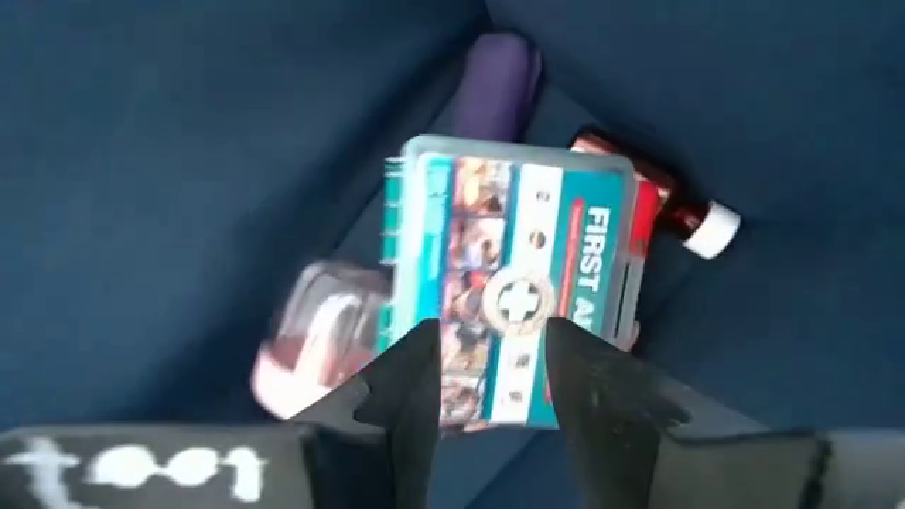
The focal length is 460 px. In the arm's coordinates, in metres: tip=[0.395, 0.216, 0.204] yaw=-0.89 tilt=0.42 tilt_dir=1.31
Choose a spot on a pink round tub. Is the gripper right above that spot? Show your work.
Pink round tub: pixel (323, 332)
Spot straight below the gripper: (538, 296)
Offset right in the image: about -0.128 m
Offset up in the image: about -0.026 m
Image right, in the arm's axes = (cos(yaw), sin(yaw)) = (cos(-0.89), sin(-0.89)) = (0.629, -0.777)
Image up, in the arm's axes = (-sin(yaw), cos(yaw)) = (0.777, 0.629)
Move = offset right * image right + offset up * image up = -0.128 * (0.629, -0.777) + (-0.026) * (0.777, 0.629) = (-0.101, 0.083) m
New position = tip + move = (0.395, 0.216) + (-0.101, 0.083) = (0.294, 0.299) m
Length of the move = sqrt((-0.101)^2 + 0.083^2) = 0.131 m
Lined up (within 0.02 m)? 0.131 >= 0.02, so no
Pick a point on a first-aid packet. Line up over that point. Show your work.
First-aid packet: pixel (516, 276)
Spot straight below the gripper: (538, 296)
Offset right in the image: about -0.010 m
Offset up in the image: about 0.010 m
Image right, in the arm's axes = (cos(yaw), sin(yaw)) = (cos(-0.89), sin(-0.89)) = (0.629, -0.777)
Image up, in the arm's axes = (-sin(yaw), cos(yaw)) = (0.777, 0.629)
Move = offset right * image right + offset up * image up = -0.010 * (0.629, -0.777) + 0.010 * (0.777, 0.629) = (0.001, 0.014) m
New position = tip + move = (0.395, 0.216) + (0.001, 0.014) = (0.396, 0.230) m
Length of the move = sqrt(0.001^2 + 0.014^2) = 0.014 m
Already lined up (within 0.02 m)? 0.014 < 0.02, so yes
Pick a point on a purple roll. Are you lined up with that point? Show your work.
Purple roll: pixel (498, 77)
Spot straight below the gripper: (538, 296)
Offset right in the image: about -0.026 m
Offset up in the image: about 0.122 m
Image right, in the arm's axes = (cos(yaw), sin(yaw)) = (cos(-0.89), sin(-0.89)) = (0.629, -0.777)
Image up, in the arm's axes = (-sin(yaw), cos(yaw)) = (0.777, 0.629)
Move = offset right * image right + offset up * image up = -0.026 * (0.629, -0.777) + 0.122 * (0.777, 0.629) = (0.078, 0.097) m
New position = tip + move = (0.395, 0.216) + (0.078, 0.097) = (0.473, 0.313) m
Length of the move = sqrt(0.078^2 + 0.097^2) = 0.124 m
Lined up (within 0.02 m)? 0.124 >= 0.02, so no
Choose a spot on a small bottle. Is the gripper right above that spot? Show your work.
Small bottle: pixel (679, 212)
Spot straight below the gripper: (538, 296)
Offset right in the image: about 0.074 m
Offset up in the image: about 0.043 m
Image right, in the arm's axes = (cos(yaw), sin(yaw)) = (cos(-0.89), sin(-0.89)) = (0.629, -0.777)
Image up, in the arm's axes = (-sin(yaw), cos(yaw)) = (0.777, 0.629)
Move = offset right * image right + offset up * image up = 0.074 * (0.629, -0.777) + 0.043 * (0.777, 0.629) = (0.080, -0.030) m
New position = tip + move = (0.395, 0.216) + (0.080, -0.030) = (0.475, 0.186) m
Length of the move = sqrt(0.080^2 + (-0.030)^2) = 0.085 m
Lined up (within 0.02 m)? 0.085 >= 0.02, so no
